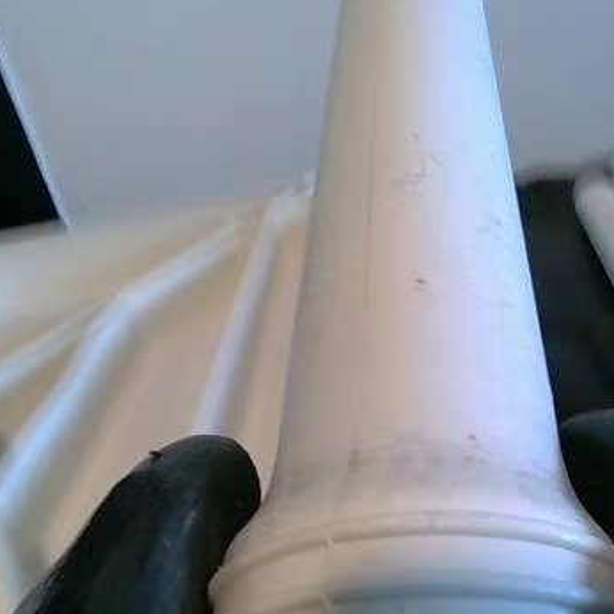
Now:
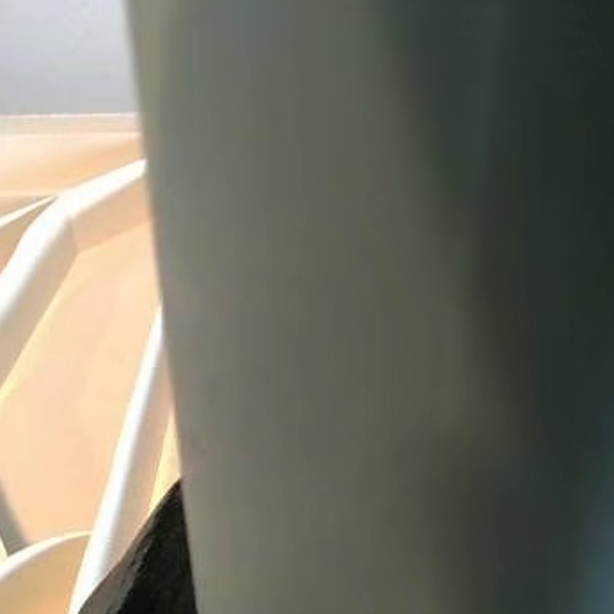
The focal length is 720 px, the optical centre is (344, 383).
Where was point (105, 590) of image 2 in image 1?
on the gripper
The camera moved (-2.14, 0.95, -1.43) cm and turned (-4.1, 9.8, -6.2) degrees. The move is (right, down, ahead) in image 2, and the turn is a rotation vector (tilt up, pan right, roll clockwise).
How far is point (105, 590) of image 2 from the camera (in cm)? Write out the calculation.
Match in image 1: it moves with the camera, so can't triangulate
Estimated depth ~ 6.6 cm
